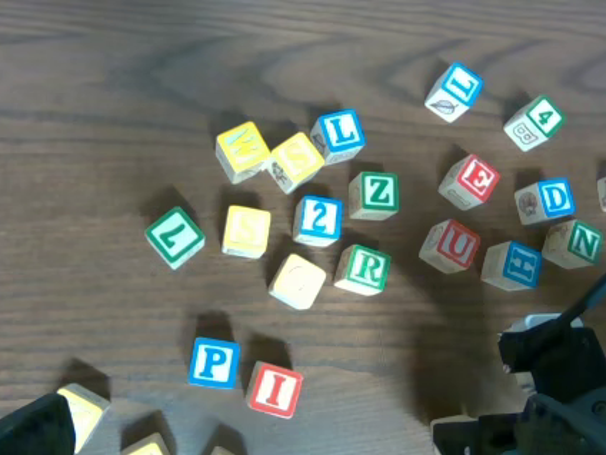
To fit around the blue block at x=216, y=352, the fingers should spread 29 mm.
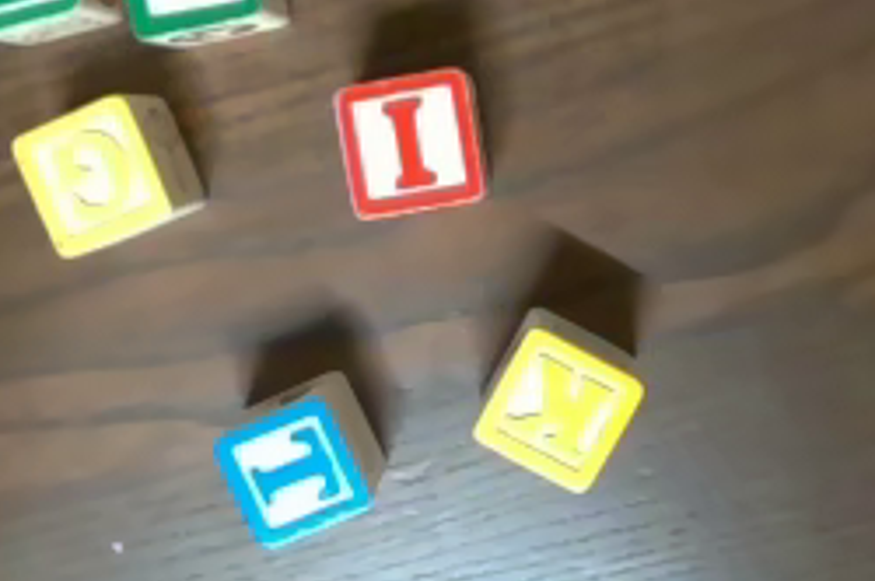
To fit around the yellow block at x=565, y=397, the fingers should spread 32 mm.
